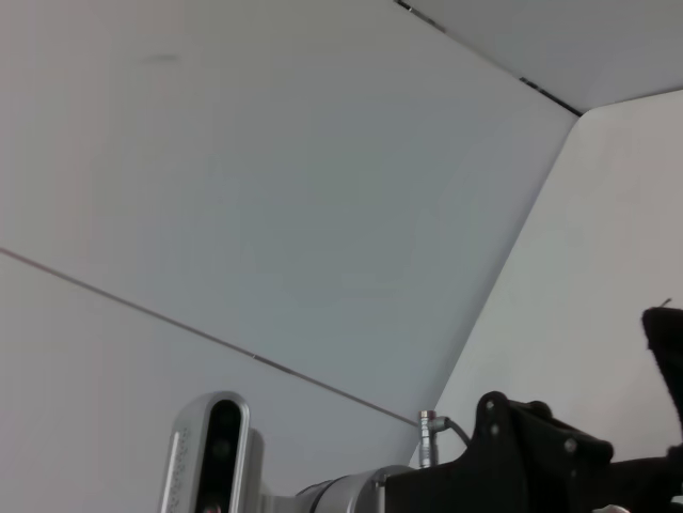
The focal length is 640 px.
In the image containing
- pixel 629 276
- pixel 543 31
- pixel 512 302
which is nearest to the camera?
pixel 629 276

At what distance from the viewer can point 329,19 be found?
26.65 inches

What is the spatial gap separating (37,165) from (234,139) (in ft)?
0.613

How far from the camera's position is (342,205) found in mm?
703

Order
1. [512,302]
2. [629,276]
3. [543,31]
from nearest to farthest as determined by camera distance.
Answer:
[629,276], [543,31], [512,302]

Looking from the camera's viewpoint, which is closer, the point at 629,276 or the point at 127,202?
the point at 629,276

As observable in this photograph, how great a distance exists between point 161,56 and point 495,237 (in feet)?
1.353

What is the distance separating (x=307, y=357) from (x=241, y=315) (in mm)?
87

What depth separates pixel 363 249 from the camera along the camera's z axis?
28.13 inches

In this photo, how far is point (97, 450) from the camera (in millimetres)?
661

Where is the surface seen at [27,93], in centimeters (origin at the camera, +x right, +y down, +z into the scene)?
(-30.3, -15.5, 61.4)

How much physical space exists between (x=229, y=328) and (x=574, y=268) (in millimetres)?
355

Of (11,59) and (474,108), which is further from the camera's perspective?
(474,108)

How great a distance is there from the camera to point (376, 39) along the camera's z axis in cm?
69.2

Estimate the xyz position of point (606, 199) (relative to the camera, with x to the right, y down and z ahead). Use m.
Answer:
(0.251, -0.057, 0.634)

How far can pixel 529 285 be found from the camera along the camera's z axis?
0.685 m

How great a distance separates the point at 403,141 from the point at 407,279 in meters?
0.154

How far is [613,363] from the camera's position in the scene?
20.56 inches

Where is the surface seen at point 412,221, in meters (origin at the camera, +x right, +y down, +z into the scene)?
(0.072, -0.041, 0.726)

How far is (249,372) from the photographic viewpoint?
69.4cm

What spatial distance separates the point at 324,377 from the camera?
2.358ft

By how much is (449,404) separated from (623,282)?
25.2 cm
